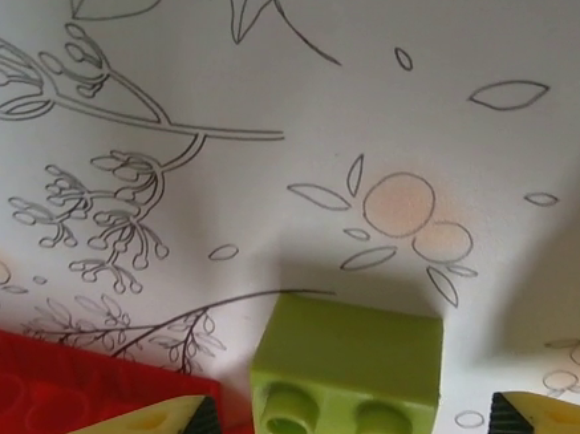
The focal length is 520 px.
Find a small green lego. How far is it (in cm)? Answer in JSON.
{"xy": [345, 398], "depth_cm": 8.7}
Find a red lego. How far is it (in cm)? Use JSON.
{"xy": [13, 398], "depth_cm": 11.9}
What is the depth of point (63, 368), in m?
0.125
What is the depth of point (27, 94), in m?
0.085
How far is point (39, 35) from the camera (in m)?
0.078
